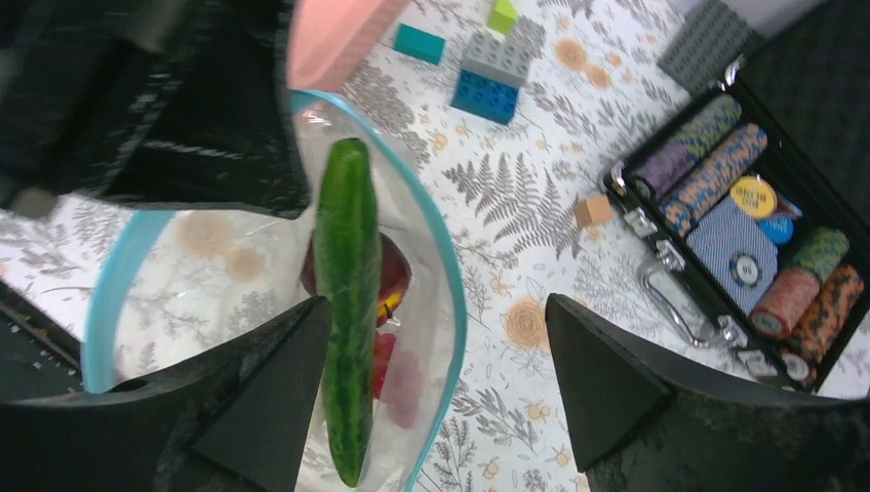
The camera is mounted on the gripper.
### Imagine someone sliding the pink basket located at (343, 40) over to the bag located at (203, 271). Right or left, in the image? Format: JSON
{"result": "left"}

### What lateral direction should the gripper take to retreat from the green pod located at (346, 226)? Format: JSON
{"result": "right"}

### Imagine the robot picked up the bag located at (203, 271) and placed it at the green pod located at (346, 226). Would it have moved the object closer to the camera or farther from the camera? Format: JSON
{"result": "closer"}

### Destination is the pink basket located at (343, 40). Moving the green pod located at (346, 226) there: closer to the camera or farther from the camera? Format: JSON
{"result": "farther"}

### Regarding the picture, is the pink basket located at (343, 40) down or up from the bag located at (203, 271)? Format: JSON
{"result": "up"}

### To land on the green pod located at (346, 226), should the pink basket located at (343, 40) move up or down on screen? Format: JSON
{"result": "down"}

